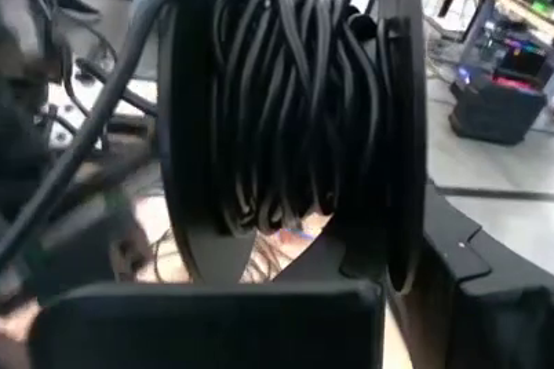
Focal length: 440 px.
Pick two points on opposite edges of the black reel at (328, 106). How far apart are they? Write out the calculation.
True size ≈ 4.6 cm
Endpoints: (159, 106), (423, 106)
Size in pixels = 423 - 159 = 264 px
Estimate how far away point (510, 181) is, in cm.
244.4
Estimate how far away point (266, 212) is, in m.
0.092
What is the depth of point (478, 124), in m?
2.690
